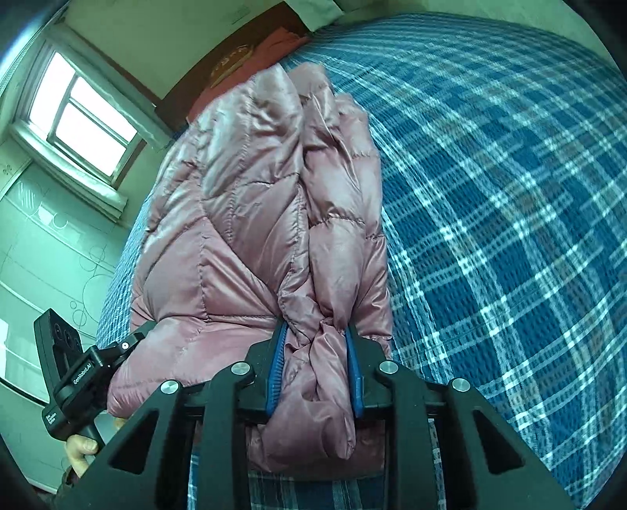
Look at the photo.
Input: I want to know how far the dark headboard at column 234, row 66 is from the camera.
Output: Around 1118 millimetres
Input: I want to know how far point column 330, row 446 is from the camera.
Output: Around 72 millimetres
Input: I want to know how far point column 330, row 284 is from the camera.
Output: Around 110 millimetres
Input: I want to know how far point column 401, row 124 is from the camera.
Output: Around 193 millimetres
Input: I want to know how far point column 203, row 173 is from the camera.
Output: Around 187 millimetres
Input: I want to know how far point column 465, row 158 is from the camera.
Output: Around 140 millimetres
